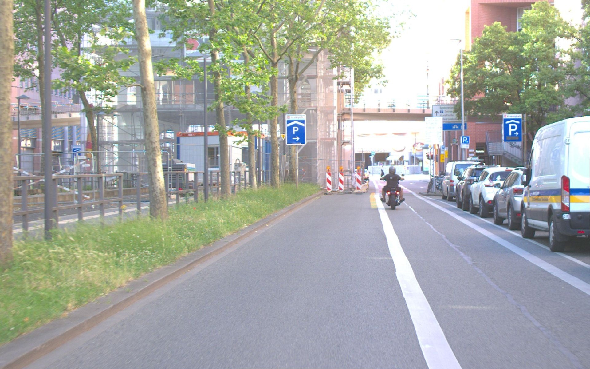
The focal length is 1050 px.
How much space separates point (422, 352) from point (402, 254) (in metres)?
9.81

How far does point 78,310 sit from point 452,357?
3.73 m

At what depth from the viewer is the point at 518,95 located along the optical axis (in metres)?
62.2

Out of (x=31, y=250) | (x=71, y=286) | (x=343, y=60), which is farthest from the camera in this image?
(x=343, y=60)

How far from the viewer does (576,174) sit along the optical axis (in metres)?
18.5

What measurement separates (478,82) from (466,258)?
43062 mm

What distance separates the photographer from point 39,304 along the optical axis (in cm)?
1020

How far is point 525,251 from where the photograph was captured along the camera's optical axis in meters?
18.9

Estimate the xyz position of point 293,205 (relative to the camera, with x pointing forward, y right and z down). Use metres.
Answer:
(35.59, 0.02, 0.83)

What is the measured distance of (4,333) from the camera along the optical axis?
8.45 metres

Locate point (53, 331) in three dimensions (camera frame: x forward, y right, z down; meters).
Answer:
(8.94, -2.03, 1.27)

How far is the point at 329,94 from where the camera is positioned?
72126 mm

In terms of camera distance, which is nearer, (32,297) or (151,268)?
(32,297)

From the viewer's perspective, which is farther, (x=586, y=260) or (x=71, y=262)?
(x=586, y=260)

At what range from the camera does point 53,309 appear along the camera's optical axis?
9725mm

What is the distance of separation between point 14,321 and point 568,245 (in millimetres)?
12646

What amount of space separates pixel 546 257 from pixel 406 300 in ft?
22.2

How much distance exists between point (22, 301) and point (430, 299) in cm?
463

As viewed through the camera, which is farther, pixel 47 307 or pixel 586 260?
pixel 586 260

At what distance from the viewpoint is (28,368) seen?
7699mm

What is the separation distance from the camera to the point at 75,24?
6072 centimetres

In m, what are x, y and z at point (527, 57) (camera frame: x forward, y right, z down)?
(59.05, 13.16, -6.83)

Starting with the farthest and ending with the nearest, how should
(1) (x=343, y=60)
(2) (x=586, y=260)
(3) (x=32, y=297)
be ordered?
(1) (x=343, y=60)
(2) (x=586, y=260)
(3) (x=32, y=297)
